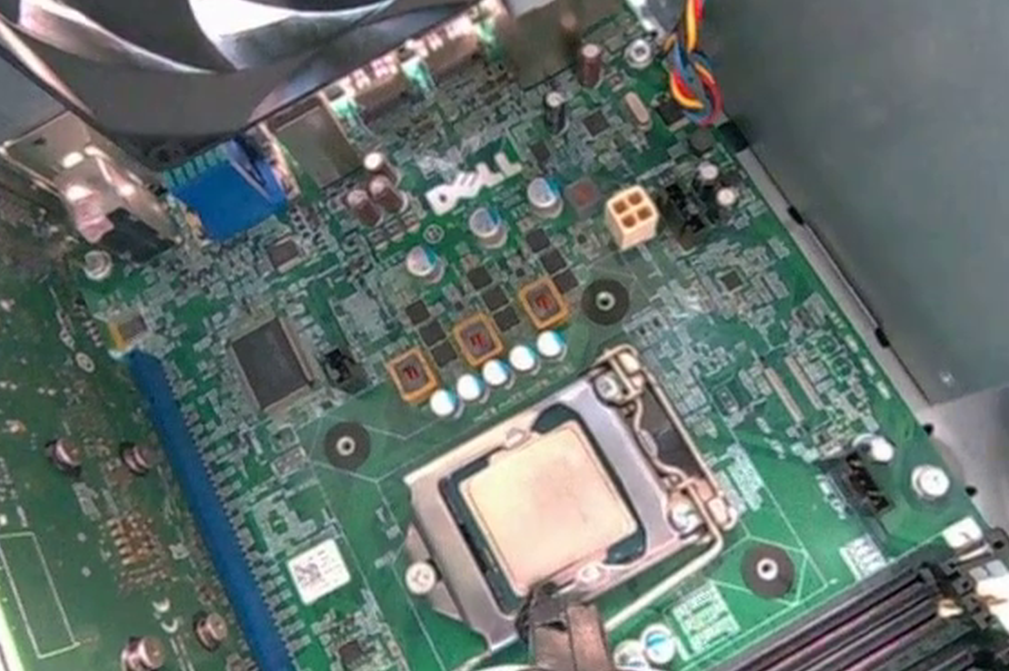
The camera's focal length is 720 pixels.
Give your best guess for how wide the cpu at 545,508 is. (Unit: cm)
I'd say 3.3 cm.
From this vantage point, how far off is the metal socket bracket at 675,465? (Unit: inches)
It's about 6.9 in away.
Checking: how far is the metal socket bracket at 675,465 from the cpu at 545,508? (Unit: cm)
The distance is about 3.4 cm.
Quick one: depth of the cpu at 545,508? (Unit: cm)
It's roughly 17.1 cm from the lens.
